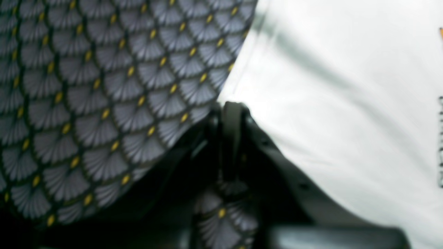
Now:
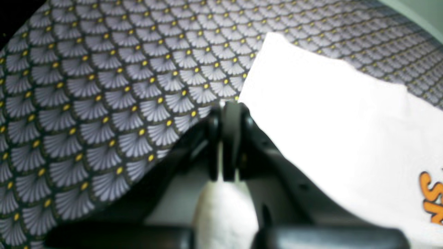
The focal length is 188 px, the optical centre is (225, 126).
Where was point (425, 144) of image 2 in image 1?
out of view
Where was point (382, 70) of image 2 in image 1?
out of view
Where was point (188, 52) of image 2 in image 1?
out of view
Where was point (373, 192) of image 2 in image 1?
[409, 27]
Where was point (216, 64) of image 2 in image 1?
out of view
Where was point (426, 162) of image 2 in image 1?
out of view
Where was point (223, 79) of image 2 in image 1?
out of view
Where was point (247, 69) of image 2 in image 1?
out of view
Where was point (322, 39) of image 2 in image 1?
out of view
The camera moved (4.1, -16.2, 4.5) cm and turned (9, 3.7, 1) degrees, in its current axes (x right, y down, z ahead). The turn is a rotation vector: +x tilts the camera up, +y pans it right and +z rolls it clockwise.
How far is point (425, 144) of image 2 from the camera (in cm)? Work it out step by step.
Match in image 1: out of view, so can't triangulate
Estimated depth ≈ 25.7 cm
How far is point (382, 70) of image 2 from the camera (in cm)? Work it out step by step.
Match in image 1: out of view, so can't triangulate
Estimated depth ≈ 30.8 cm
